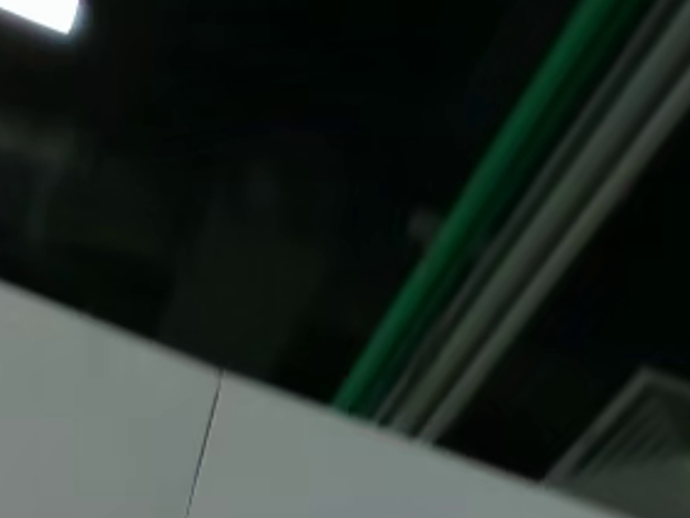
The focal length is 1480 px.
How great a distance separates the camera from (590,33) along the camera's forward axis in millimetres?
2492

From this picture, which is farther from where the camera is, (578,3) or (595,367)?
(595,367)

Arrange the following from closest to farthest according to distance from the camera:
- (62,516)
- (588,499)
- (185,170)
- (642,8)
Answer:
(62,516) → (642,8) → (185,170) → (588,499)

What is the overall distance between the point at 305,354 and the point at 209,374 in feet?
7.39

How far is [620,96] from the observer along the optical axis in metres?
2.50

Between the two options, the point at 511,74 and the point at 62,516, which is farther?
the point at 511,74

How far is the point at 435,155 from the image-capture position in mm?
2798

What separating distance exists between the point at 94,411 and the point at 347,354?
89.99 inches

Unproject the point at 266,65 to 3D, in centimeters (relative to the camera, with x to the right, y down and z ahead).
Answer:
(-14.3, -35.2, 270.6)

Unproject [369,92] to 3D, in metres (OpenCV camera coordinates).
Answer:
(0.045, -0.304, 2.710)

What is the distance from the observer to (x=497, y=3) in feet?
8.32

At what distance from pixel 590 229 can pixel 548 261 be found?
11.6 centimetres

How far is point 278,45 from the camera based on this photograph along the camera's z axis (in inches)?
105.10

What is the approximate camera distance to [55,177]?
3003mm

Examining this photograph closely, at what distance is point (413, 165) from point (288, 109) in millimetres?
262

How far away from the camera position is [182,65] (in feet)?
8.98

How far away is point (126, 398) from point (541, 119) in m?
1.72

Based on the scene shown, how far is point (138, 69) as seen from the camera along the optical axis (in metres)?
2.76

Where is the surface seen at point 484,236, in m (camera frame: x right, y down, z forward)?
(0.266, -0.042, 2.825)

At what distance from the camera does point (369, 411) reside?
3.23 meters

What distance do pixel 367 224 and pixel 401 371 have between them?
1.188 ft

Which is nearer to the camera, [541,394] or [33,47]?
[33,47]

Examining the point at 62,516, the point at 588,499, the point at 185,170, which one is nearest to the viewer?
the point at 62,516
